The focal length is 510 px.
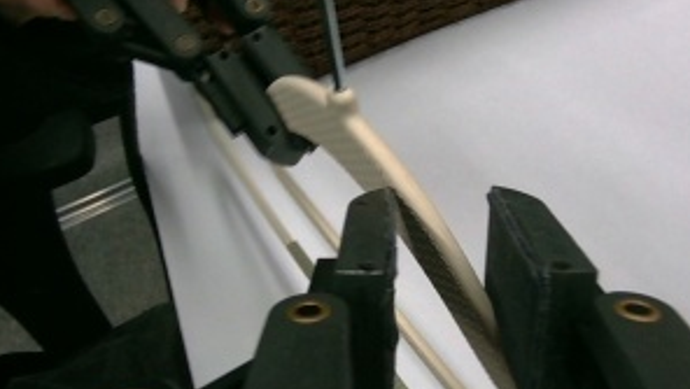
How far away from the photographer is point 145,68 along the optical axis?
48.4 cm

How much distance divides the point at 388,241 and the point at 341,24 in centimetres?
32.8

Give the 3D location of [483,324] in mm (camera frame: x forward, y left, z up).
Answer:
(98, -28, -26)

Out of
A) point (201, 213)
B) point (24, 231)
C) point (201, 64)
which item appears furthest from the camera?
point (24, 231)

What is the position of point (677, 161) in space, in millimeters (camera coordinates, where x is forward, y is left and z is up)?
(276, -194, 19)

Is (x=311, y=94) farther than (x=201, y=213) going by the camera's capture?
No

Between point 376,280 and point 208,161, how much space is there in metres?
0.311

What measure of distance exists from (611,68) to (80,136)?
0.403 meters

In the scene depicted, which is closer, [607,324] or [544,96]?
[607,324]

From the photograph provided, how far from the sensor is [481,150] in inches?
12.48

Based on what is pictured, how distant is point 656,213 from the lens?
256 millimetres

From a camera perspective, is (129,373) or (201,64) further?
(129,373)

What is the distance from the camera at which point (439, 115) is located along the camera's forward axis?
1.147 feet

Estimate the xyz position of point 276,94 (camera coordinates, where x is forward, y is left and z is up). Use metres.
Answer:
(0.163, 0.021, 0.032)

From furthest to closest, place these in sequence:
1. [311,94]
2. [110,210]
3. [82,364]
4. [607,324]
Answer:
[110,210] → [82,364] → [311,94] → [607,324]

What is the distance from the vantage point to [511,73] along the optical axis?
36.5cm

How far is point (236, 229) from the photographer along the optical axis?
0.317 meters

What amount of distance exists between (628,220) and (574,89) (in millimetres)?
120

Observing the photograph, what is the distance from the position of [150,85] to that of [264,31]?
0.325m

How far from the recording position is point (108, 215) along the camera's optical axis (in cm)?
136.8

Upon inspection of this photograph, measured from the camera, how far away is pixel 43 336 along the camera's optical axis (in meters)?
0.511

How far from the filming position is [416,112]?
1.169 ft

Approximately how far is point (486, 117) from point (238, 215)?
6.89 inches
